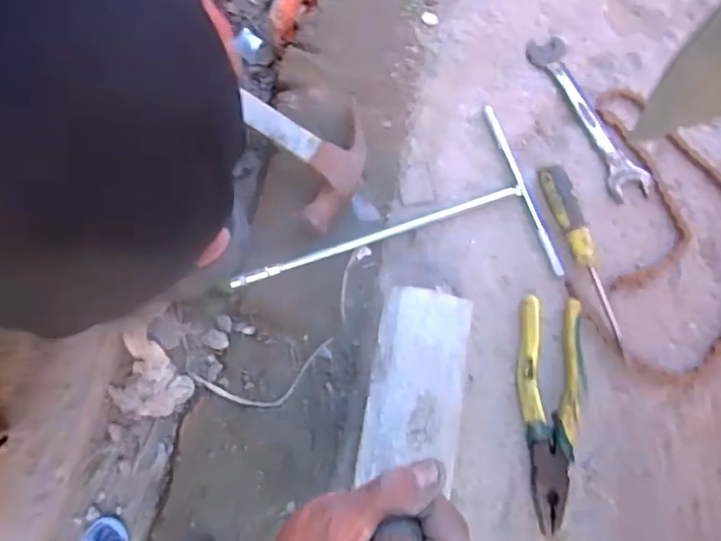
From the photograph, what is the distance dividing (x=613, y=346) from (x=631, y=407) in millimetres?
55

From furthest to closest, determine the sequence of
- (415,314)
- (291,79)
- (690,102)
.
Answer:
(291,79) > (415,314) > (690,102)

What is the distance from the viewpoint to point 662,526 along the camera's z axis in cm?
47.7

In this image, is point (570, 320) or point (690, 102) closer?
point (690, 102)

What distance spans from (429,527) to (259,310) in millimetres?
292

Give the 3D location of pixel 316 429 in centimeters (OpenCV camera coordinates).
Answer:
(-4.0, 14.3, 51.0)

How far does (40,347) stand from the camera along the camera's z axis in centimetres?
52.3

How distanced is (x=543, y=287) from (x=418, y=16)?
1.042 ft

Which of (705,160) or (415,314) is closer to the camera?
(415,314)

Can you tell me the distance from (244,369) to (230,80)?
0.369m

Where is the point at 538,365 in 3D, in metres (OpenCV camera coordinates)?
(0.157, 0.084, 0.503)

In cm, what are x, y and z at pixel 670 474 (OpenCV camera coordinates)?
(26.4, 17.4, 48.7)

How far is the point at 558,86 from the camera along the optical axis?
0.573 meters

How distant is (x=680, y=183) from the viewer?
1.799ft

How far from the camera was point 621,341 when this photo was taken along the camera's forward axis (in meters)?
0.512

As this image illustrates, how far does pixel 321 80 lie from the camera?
1.920 ft

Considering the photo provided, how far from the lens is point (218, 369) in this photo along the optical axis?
1.758ft

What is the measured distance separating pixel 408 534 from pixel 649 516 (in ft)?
0.984

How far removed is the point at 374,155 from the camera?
56.9 cm

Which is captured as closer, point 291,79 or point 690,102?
point 690,102

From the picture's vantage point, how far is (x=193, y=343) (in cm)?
54.5

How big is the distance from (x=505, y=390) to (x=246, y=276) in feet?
0.843

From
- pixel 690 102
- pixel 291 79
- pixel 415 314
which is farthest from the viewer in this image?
pixel 291 79
